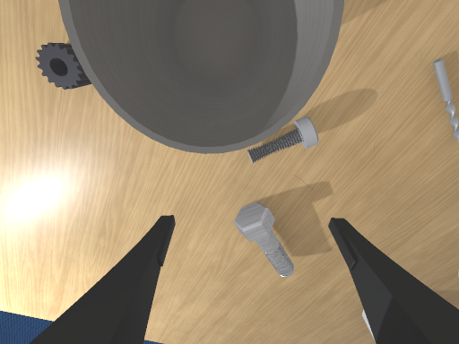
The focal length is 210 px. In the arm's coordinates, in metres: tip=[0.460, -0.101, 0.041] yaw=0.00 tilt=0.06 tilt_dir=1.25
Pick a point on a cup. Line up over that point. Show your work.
Cup: pixel (204, 64)
Spot straight below the gripper: (241, 146)
Gap right in the image ≈ -0.027 m
Gap up in the image ≈ 0.061 m
Image right, in the arm's axes = (cos(yaw), sin(yaw)) = (cos(0.00), sin(0.00)) = (1.000, 0.000)
Image up, in the arm's axes = (-sin(yaw), cos(yaw)) = (0.000, 1.000)
Move = gap right × image right + gap up × image up = -0.027 × (1.000, 0.000) + 0.061 × (0.000, 1.000) = (-0.027, 0.061) m
New position = tip + move = (0.460, -0.101) + (-0.027, 0.061) = (0.433, -0.040) m
Length of the move = √((-0.027)² + 0.061²) = 0.067 m
Lined up before the move (within 0.02 m)? 0.067 ≥ 0.02, so no
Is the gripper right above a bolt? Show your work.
Bolt: pixel (290, 139)
Spot straight below the gripper: (241, 146)
Gap right in the image ≈ 0.034 m
Gap up in the image ≈ 0.013 m
Image right, in the arm's axes = (cos(yaw), sin(yaw)) = (cos(0.00), sin(0.00)) = (1.000, 0.000)
Image up, in the arm's axes = (-sin(yaw), cos(yaw)) = (0.000, 1.000)
Move = gap right × image right + gap up × image up = 0.034 × (1.000, 0.000) + 0.013 × (0.000, 1.000) = (0.034, 0.013) m
New position = tip + move = (0.460, -0.101) + (0.034, 0.013) = (0.494, -0.088) m
Length of the move = √(0.034² + 0.013²) = 0.036 m
Lined up (within 0.02 m)? 0.036 ≥ 0.02, so no
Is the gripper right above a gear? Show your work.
Gear: pixel (58, 67)
Spot straight below the gripper: (241, 146)
Gap right in the image ≈ -0.117 m
Gap up in the image ≈ 0.059 m
Image right, in the arm's axes = (cos(yaw), sin(yaw)) = (cos(0.00), sin(0.00)) = (1.000, 0.000)
Image up, in the arm's axes = (-sin(yaw), cos(yaw)) = (0.000, 1.000)
Move = gap right × image right + gap up × image up = -0.117 × (1.000, 0.000) + 0.059 × (0.000, 1.000) = (-0.117, 0.059) m
New position = tip + move = (0.460, -0.101) + (-0.117, 0.059) = (0.343, -0.042) m
Length of the move = √((-0.117)² + 0.059²) = 0.131 m
Lined up (within 0.02 m)? 0.131 ≥ 0.02, so no
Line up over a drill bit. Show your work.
Drill bit: pixel (446, 94)
Spot straight below the gripper: (241, 146)
Gap right in the image ≈ 0.145 m
Gap up in the image ≈ 0.044 m
Image right, in the arm's axes = (cos(yaw), sin(yaw)) = (cos(0.00), sin(0.00)) = (1.000, 0.000)
Image up, in the arm's axes = (-sin(yaw), cos(yaw)) = (0.000, 1.000)
Move = gap right × image right + gap up × image up = 0.145 × (1.000, 0.000) + 0.044 × (0.000, 1.000) = (0.145, 0.044) m
New position = tip + move = (0.460, -0.101) + (0.145, 0.044) = (0.605, -0.057) m
Length of the move = √(0.145² + 0.044²) = 0.152 m
Lined up before the move (within 0.02 m)? 0.152 ≥ 0.02, so no
